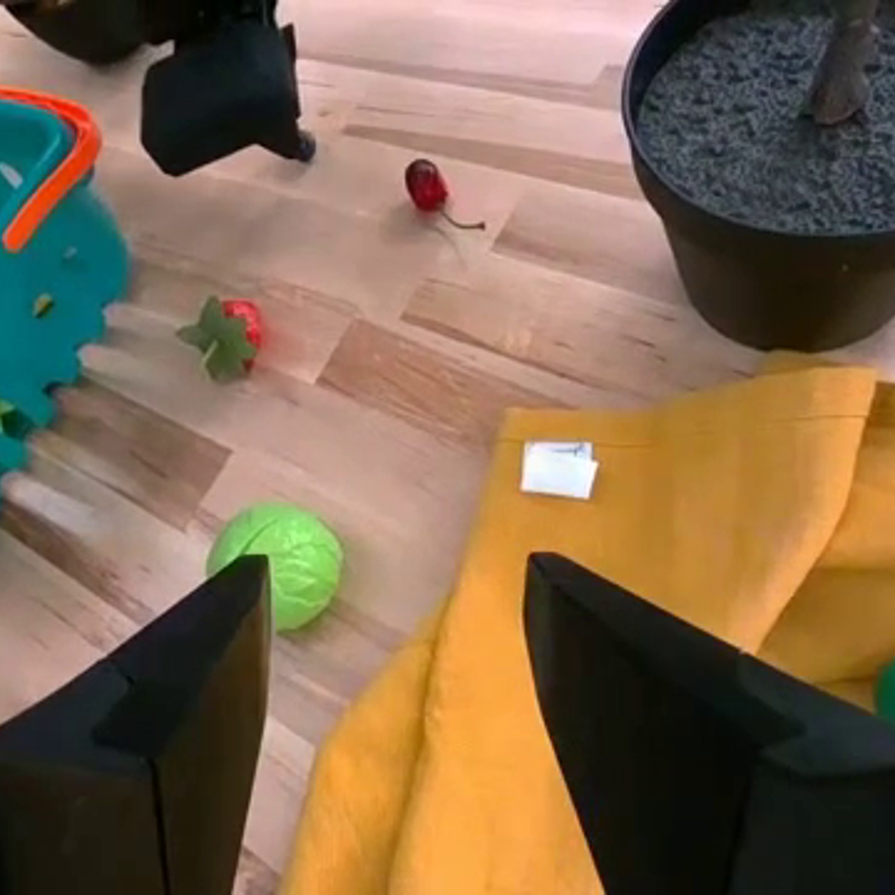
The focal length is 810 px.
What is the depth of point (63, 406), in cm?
42.3
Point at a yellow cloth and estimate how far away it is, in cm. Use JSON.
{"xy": [714, 597], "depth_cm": 25.2}
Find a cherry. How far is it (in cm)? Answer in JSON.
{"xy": [428, 185], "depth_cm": 37.9}
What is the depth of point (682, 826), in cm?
6.7
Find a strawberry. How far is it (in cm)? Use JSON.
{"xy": [224, 334], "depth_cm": 36.5}
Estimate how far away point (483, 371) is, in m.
0.346
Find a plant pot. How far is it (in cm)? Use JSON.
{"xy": [866, 150], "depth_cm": 23.9}
